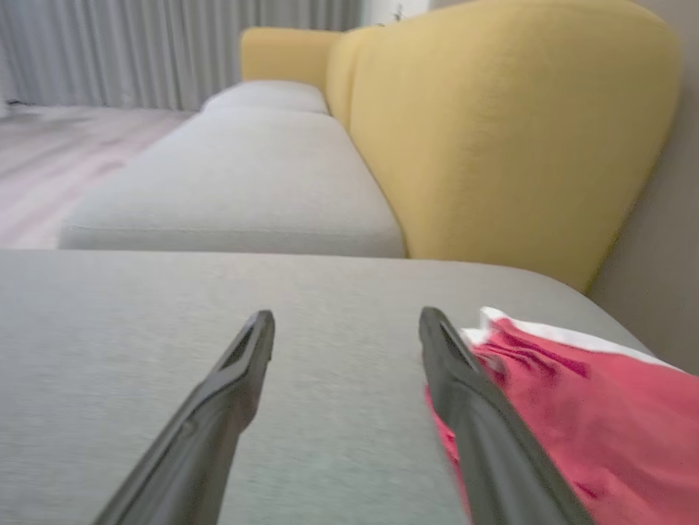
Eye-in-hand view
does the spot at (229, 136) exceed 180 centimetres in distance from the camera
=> no
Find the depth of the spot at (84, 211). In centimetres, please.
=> Estimated at 55.5 centimetres.
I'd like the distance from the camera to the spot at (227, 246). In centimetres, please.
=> Maybe 55.3 centimetres.
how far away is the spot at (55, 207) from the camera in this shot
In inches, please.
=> 53.0 inches from the camera.
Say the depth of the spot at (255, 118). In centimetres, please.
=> About 117.3 centimetres.
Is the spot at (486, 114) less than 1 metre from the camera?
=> yes
